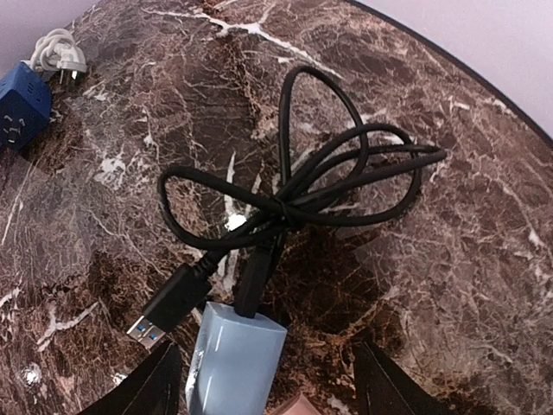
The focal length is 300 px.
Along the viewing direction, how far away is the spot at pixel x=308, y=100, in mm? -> ~177 millimetres
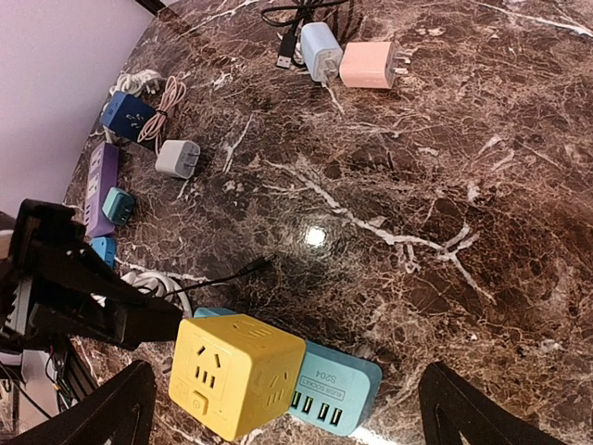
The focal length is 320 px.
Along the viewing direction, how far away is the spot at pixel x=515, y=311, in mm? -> ~166 millimetres
